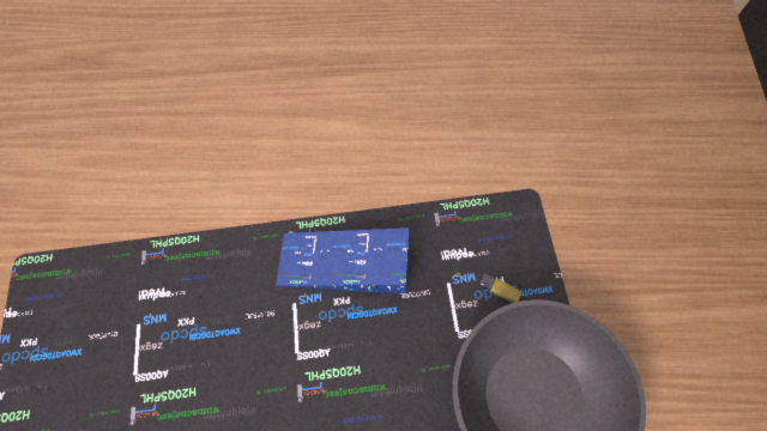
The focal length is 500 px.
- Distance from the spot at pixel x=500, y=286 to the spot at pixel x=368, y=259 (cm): 12.9 cm
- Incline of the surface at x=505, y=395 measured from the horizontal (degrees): 0°
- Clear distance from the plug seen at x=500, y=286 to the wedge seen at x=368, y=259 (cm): 7.1 cm
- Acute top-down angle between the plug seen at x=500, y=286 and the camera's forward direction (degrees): 55°
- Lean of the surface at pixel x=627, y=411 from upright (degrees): 22°
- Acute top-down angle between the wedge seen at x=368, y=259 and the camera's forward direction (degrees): 81°
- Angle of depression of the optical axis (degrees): 67°
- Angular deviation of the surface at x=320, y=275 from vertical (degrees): 75°
